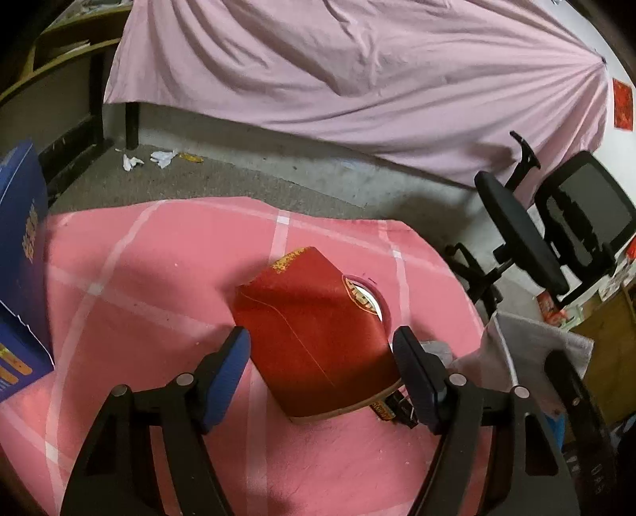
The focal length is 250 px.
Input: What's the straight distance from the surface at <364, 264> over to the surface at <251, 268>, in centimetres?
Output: 9.2 cm
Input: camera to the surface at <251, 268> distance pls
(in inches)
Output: 6.1 in
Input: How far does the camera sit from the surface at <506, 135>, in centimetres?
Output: 65.6 cm
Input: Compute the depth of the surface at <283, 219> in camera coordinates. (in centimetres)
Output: 19.1 cm
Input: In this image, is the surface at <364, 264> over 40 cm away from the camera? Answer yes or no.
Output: no
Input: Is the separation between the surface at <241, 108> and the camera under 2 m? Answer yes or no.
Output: yes
